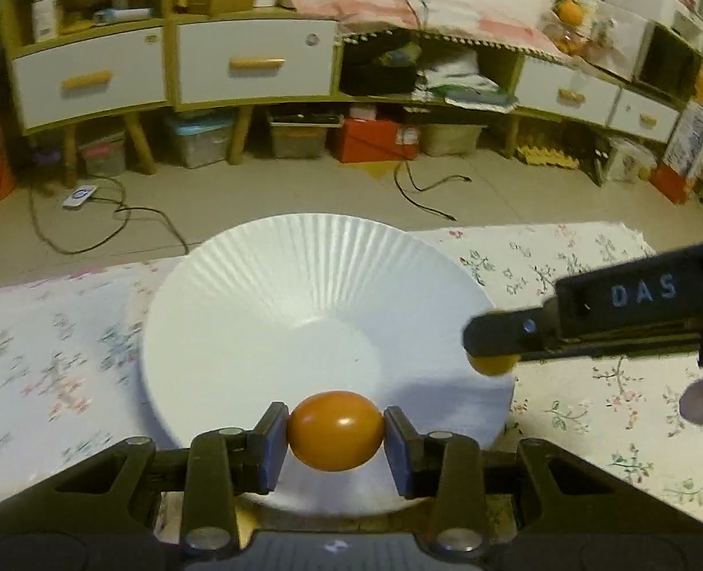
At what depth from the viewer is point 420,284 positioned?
0.947 ft

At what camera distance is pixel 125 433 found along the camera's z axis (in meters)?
0.201

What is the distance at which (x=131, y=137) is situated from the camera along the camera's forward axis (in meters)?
0.914

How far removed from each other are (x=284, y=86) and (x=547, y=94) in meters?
0.792

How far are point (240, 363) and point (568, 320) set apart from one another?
18.2cm

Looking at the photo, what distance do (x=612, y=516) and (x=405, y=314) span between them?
8.90 inches

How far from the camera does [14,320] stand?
9.57 inches

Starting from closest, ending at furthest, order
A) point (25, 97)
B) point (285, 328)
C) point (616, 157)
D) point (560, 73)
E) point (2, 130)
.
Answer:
point (285, 328) → point (25, 97) → point (2, 130) → point (560, 73) → point (616, 157)

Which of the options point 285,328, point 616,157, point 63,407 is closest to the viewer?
point 63,407

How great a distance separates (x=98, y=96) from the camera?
774mm

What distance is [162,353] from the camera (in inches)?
8.14

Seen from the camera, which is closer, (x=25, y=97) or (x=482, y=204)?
(x=25, y=97)

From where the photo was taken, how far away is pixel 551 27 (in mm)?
1185

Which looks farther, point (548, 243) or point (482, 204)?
point (482, 204)

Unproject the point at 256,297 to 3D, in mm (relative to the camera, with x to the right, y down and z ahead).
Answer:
(-62, 8, 271)

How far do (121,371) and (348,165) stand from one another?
98.2 centimetres

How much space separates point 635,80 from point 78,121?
1.695 m

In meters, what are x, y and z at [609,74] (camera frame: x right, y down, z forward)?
(0.936, -0.783, 1.199)

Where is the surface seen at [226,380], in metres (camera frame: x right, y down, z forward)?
(-0.068, 0.052, 0.223)

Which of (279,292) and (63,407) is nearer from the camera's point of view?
(63,407)

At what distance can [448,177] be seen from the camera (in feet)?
3.762

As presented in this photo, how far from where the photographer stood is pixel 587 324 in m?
0.108

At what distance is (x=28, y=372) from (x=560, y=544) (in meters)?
0.294
